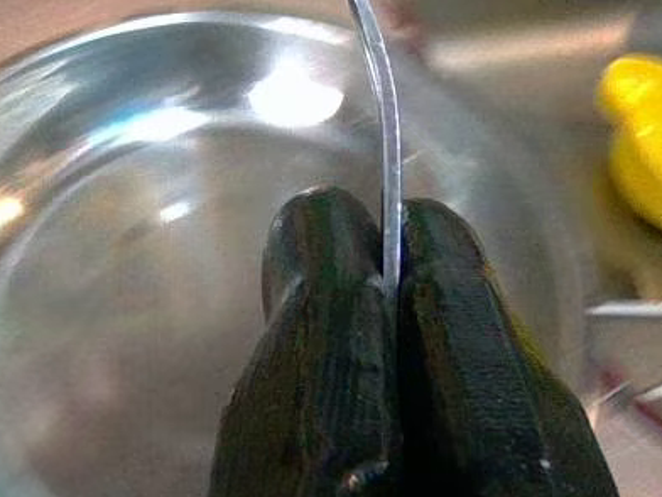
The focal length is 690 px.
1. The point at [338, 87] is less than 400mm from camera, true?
yes
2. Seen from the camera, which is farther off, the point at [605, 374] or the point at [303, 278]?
the point at [605, 374]
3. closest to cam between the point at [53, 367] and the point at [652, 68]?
the point at [53, 367]
